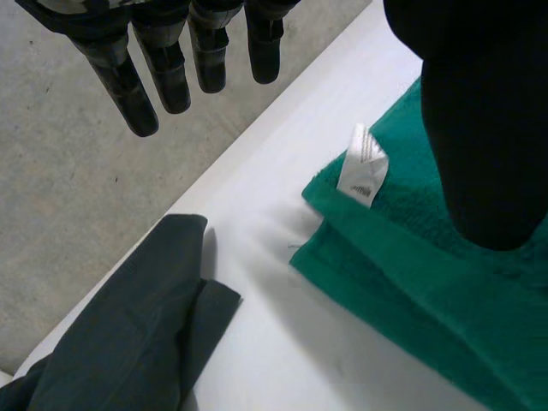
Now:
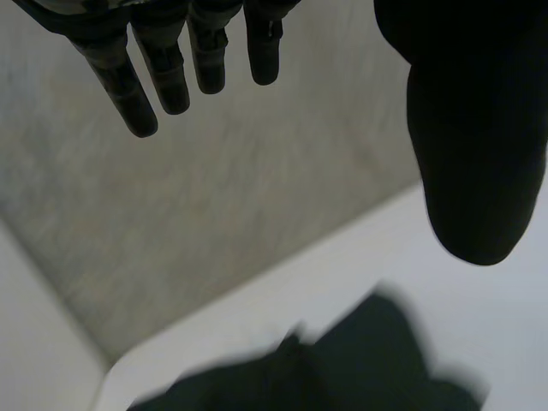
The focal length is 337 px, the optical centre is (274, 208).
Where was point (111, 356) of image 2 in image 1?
[13, 366]
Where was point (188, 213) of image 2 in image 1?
[33, 200]
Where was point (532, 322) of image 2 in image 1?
[302, 208]
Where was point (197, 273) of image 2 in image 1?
[72, 257]
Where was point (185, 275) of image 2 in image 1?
[59, 263]
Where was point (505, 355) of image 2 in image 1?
[272, 251]
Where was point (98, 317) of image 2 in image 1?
out of view
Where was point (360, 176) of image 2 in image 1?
[213, 106]
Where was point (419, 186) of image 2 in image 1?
[279, 97]
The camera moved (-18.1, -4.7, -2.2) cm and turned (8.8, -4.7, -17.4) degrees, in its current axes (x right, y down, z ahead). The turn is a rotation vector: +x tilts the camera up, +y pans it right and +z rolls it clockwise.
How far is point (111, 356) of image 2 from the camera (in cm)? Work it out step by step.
In image 1: (13, 366)
Lens distortion: small
Corrected for the turn = (13, 366) rotated by (-8.8, 4.7, 17.4) degrees = (-3, 336)
Parallax in x = -3 - 111 = -114 px
Pixels from centre = -3 - 274 = -277 px
Depth = (focal length × move right - pixels from centre × move ahead) / parallax = (337 × (-18.1) - (-277) × (-2.2)) / (-114) = (-6099.7 - 609.4) / (-114) = -6709.1 / (-114) = 58.9 cm
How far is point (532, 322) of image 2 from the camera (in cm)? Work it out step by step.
In image 1: (302, 208)
Lens distortion: small
Corrected for the turn = (302, 208) rotated by (-8.8, 4.7, 17.4) degrees = (321, 273)
Parallax in x = 321 - 532 = -211 px
Pixels from centre = 321 - 274 = 47 px
Depth = (focal length × move right - pixels from centre × move ahead) / parallax = (337 × (-18.1) - 47 × (-2.2)) / (-211) = (-6099.7 - (-103.4)) / (-211) = -5996.3 / (-211) = 28.4 cm
